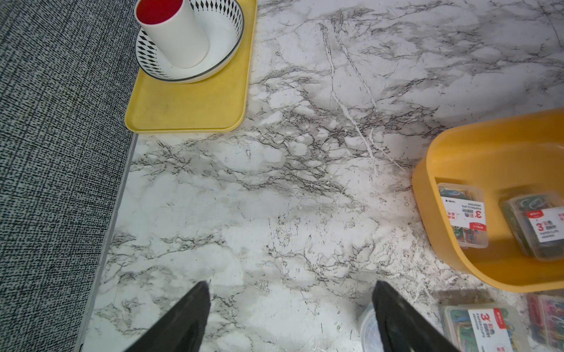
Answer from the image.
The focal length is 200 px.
Q: If the goal is to get the red-lined white cup nearer the photo's vertical midline, should I tap its left or right side? Answer in JSON.
A: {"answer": "left"}
Q: If I rotate the picture 90 degrees clockwise, is the gripper above or below the red-lined white cup? Answer in JSON.
A: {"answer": "below"}
